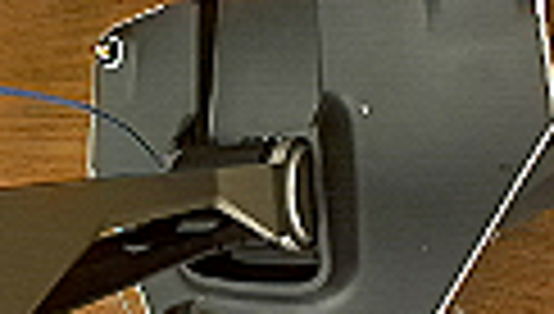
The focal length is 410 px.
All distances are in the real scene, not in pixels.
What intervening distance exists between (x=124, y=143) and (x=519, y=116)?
21.19 inches

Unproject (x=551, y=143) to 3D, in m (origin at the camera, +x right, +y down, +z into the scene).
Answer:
(0.255, -0.013, 0.384)

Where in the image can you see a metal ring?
(301, 193)

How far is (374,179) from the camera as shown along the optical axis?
44.9 centimetres

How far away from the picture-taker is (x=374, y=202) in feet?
1.463

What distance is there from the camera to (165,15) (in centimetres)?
63.0

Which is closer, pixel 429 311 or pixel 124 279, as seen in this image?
pixel 124 279

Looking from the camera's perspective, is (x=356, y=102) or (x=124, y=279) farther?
(x=356, y=102)

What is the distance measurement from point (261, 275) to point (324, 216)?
124 millimetres

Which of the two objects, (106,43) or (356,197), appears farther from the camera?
(106,43)

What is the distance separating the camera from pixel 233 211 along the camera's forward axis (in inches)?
13.90

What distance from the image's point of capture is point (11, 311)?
0.191 meters

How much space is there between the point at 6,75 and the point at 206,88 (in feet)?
2.598

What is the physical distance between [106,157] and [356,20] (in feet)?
1.472

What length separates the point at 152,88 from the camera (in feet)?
2.071

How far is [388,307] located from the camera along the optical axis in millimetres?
431

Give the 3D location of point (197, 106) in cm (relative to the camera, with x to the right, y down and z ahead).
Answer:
(-11.4, -7.2, 58.7)

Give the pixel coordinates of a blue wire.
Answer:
(15, 93)

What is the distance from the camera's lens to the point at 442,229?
413 millimetres
